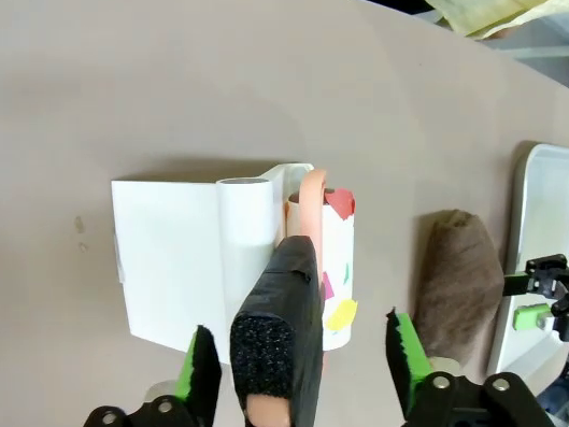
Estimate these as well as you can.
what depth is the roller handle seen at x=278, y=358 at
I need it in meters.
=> 0.10 meters.
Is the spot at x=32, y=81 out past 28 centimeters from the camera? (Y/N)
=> N.
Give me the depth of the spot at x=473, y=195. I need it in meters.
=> 0.39 meters.
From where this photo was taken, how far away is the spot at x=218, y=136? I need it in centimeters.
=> 25 centimeters.
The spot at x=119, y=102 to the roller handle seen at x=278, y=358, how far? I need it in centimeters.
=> 19 centimeters.
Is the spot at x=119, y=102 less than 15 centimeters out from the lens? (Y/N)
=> N.
